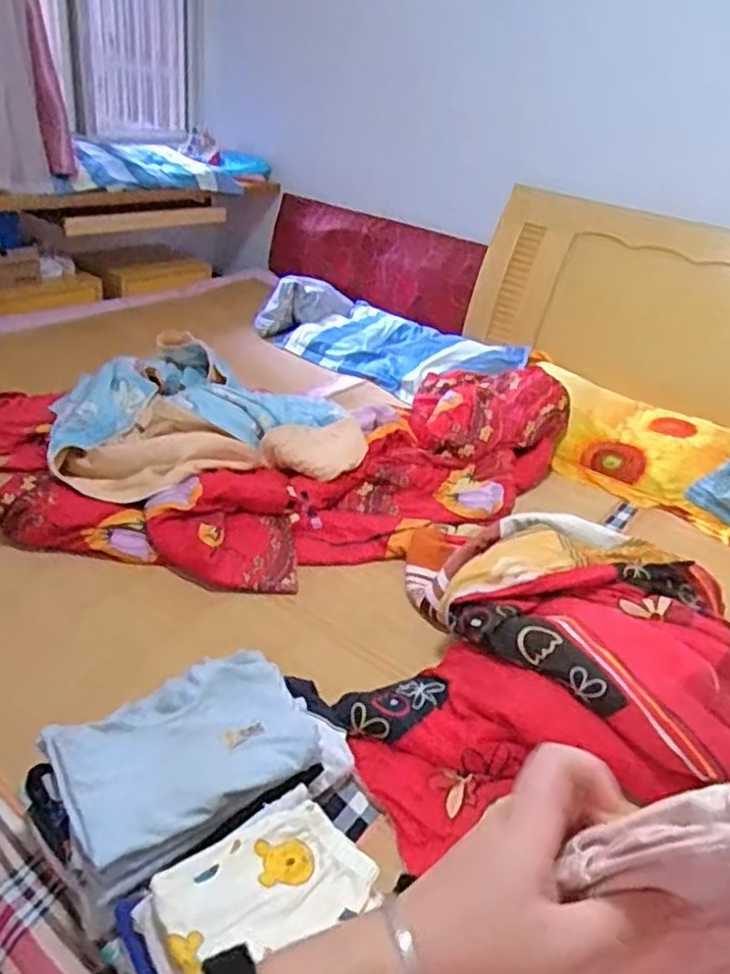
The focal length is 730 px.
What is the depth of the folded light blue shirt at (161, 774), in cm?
87.9
